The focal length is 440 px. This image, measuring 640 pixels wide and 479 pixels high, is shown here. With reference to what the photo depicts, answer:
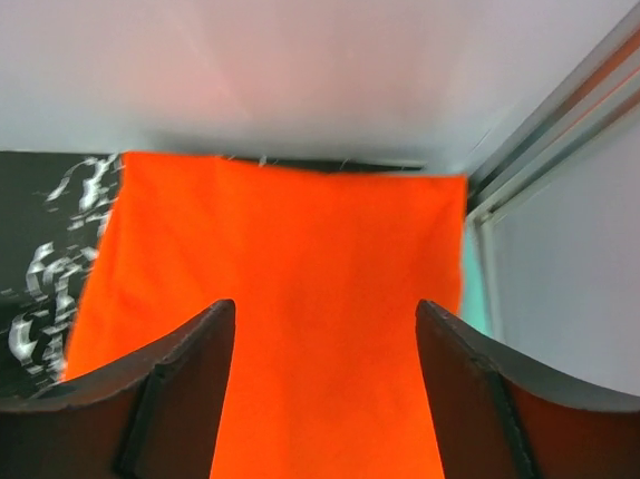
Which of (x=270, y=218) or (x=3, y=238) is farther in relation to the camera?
(x=3, y=238)

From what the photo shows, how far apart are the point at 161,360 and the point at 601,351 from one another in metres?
0.231

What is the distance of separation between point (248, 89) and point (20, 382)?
0.236 m

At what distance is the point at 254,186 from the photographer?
0.278 m

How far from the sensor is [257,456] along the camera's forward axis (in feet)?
0.810

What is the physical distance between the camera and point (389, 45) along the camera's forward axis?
0.686 ft

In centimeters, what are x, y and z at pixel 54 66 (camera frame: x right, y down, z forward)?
(-13.8, -9.0, 23.0)

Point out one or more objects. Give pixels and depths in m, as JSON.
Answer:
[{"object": "orange t-shirt", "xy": [303, 238], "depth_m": 0.279}]

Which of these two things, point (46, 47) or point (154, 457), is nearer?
point (154, 457)

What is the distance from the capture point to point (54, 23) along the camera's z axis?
201 mm

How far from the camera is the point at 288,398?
0.838 ft

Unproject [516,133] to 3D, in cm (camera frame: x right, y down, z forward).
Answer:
(12.9, -7.0, 28.5)

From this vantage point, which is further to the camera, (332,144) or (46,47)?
(332,144)

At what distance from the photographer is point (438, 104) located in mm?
257

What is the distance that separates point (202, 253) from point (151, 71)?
105 millimetres

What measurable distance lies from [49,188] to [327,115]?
0.677 feet

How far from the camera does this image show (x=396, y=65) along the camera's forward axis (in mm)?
224

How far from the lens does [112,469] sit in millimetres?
65
